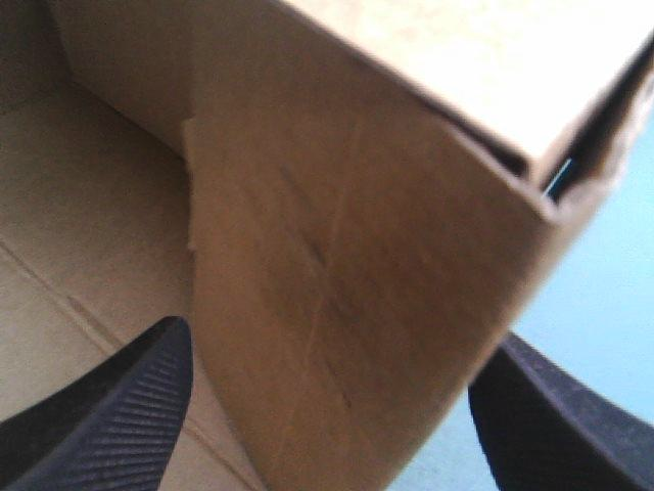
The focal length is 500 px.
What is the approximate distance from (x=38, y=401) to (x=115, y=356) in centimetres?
13.8

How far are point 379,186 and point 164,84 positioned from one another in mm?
206

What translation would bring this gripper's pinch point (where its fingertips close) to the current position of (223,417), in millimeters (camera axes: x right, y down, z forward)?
(-44, 49, 88)

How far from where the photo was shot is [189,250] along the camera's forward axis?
25.6 centimetres

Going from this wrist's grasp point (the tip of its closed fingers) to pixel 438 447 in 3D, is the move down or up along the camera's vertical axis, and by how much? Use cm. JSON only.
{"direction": "down", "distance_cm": 6.5}

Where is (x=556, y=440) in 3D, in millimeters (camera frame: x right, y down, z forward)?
(37, 35, 82)

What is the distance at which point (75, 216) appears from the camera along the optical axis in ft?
0.853

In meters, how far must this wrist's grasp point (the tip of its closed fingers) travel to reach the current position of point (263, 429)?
0.069

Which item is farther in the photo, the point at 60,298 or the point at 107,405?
the point at 60,298

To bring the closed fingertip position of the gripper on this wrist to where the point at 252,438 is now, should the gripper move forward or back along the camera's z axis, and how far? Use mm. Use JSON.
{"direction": "forward", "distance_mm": 68}

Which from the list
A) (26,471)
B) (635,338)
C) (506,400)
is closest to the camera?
(26,471)

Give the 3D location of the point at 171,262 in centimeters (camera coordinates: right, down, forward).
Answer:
(-7.7, 2.0, 25.2)

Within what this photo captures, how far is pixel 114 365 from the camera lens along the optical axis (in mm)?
93

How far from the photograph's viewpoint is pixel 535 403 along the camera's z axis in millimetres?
89

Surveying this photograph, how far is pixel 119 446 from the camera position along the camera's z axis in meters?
0.084

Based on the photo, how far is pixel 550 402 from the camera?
84mm

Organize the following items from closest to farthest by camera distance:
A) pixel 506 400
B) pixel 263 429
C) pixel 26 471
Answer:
pixel 26 471, pixel 506 400, pixel 263 429

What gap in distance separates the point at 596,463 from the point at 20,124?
0.321 m

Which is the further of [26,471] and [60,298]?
[60,298]

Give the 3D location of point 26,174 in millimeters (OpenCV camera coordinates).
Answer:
(-160, -25, 272)

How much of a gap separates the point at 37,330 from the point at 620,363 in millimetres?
277

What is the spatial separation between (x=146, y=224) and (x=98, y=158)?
55 mm

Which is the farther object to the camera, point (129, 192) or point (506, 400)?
point (129, 192)

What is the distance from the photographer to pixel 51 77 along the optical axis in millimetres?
303

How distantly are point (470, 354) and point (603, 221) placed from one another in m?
0.284

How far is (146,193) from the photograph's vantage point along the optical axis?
275 millimetres

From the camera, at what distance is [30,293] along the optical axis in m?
0.231
